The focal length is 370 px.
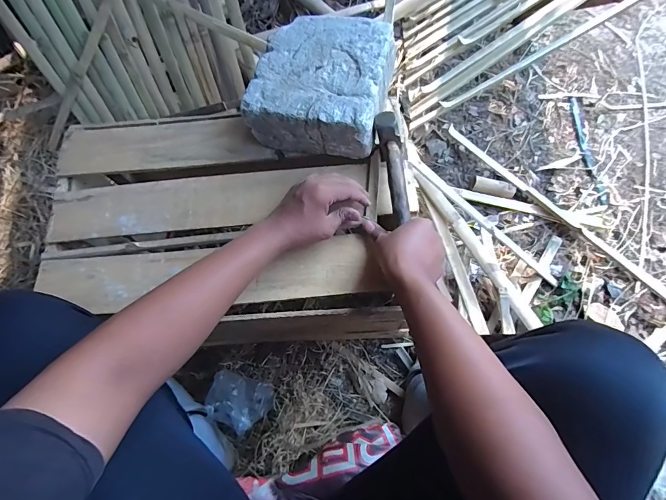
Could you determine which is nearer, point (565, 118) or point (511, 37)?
point (511, 37)

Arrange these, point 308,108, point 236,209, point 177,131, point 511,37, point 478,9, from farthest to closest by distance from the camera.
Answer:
1. point 478,9
2. point 511,37
3. point 177,131
4. point 236,209
5. point 308,108

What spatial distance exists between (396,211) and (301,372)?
0.462 m

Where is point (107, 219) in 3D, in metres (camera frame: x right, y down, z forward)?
(-0.359, -0.048, 0.585)

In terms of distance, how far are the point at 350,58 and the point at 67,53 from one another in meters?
0.730

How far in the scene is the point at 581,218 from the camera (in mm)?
889

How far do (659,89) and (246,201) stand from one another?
45.67 inches

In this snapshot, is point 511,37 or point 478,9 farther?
point 478,9

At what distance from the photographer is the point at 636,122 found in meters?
0.966

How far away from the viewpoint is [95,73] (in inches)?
33.70

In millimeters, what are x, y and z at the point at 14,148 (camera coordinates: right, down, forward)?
(-853, -273, 984)

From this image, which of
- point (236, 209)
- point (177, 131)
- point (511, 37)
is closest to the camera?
point (236, 209)

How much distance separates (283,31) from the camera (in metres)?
0.568

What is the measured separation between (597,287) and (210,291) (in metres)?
0.863

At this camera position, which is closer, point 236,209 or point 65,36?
point 236,209

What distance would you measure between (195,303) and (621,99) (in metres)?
1.186

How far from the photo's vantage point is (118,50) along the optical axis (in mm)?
836

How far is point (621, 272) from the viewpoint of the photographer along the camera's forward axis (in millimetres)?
847

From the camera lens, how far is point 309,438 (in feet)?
2.450

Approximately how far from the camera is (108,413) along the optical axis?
0.327 meters

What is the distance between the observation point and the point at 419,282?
1.302 feet

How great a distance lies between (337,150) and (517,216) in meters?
0.570

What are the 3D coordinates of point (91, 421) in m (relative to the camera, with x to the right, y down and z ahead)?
(-0.207, 0.147, 0.314)
